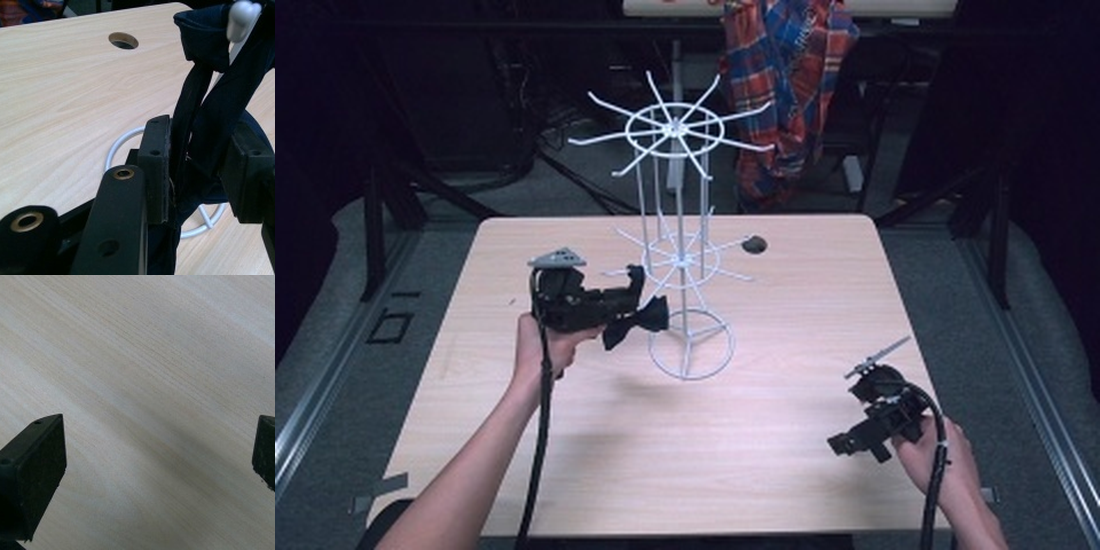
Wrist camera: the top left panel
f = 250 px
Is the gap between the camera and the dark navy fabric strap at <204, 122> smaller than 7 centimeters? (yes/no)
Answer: no
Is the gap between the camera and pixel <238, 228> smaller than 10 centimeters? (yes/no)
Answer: no
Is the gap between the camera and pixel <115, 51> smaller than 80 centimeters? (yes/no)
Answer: yes
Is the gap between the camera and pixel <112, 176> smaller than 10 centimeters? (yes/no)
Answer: yes
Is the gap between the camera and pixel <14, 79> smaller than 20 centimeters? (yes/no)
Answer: no
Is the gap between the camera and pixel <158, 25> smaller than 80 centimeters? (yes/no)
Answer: yes
